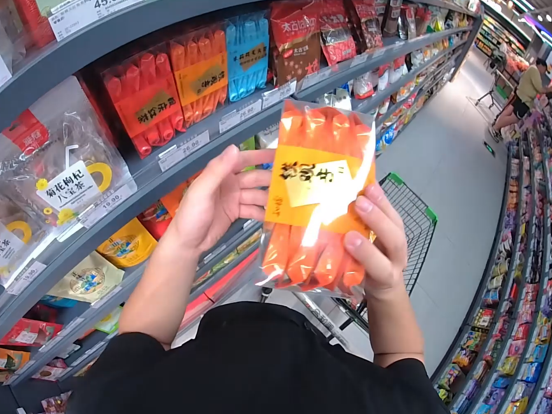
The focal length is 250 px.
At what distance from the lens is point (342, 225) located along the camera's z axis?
8.89 inches

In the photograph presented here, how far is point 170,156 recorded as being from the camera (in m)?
0.377

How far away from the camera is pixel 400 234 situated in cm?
21.2

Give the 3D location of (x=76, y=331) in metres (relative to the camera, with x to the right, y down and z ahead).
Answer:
(-0.523, 0.331, 0.452)

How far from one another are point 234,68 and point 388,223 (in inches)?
14.89

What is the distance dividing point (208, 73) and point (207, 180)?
239 millimetres

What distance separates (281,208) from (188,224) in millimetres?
107

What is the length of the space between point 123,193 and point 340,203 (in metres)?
0.326

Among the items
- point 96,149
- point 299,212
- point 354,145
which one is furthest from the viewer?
point 96,149

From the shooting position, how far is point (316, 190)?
229mm

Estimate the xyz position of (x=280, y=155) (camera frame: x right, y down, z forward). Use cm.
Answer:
(0.5, -4.9, 23.7)

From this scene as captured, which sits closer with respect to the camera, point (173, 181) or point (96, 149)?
point (96, 149)

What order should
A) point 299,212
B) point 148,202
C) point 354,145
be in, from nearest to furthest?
point 299,212, point 354,145, point 148,202

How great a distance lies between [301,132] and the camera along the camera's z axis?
24.6cm

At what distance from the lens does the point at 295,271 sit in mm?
216

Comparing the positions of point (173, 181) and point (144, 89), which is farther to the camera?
point (173, 181)

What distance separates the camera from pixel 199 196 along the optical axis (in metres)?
0.250

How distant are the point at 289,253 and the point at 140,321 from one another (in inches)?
10.61

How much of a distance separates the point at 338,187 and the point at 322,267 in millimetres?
74

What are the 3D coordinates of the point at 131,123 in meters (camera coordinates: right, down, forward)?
(-0.217, -0.133, 0.326)

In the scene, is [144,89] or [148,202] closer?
[144,89]

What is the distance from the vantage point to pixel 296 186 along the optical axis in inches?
9.04

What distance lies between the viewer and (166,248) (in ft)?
0.929
